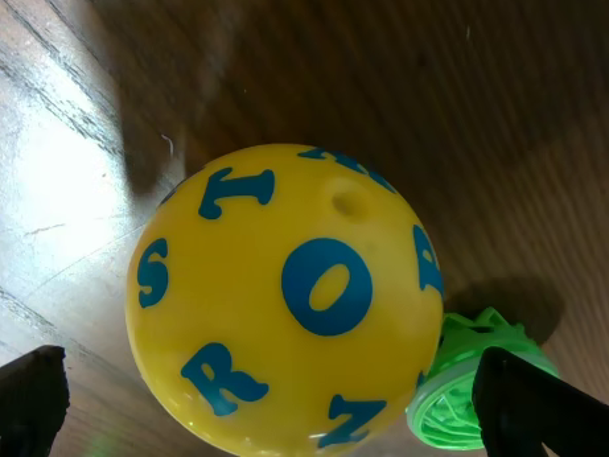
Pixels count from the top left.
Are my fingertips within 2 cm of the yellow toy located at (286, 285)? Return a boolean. False
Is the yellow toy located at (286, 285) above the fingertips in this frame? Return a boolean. True
